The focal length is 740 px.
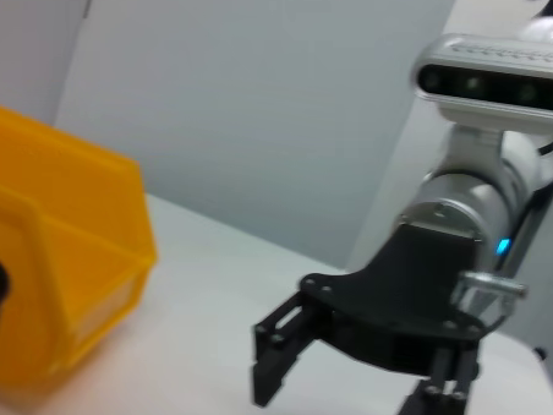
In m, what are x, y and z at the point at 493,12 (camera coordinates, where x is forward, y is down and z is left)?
(2.374, -0.605, -0.673)

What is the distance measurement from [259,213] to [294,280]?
0.197m

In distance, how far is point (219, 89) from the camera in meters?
0.884

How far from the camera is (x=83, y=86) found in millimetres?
875

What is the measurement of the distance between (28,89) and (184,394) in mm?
440

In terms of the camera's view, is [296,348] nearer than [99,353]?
Yes

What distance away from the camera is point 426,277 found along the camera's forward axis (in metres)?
0.389

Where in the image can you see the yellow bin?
[0,255]

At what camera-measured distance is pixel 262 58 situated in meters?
0.875

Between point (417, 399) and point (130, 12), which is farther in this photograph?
point (130, 12)

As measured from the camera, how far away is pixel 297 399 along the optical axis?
1.741ft

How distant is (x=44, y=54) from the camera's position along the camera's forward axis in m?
0.793

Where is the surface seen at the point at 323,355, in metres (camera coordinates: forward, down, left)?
(0.614, 0.122, -0.039)

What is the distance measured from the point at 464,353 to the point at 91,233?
27.4 cm

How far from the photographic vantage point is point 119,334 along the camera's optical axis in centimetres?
52.8

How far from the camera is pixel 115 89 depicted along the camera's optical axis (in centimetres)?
87.8

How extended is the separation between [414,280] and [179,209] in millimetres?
482

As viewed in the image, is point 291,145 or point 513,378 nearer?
point 513,378
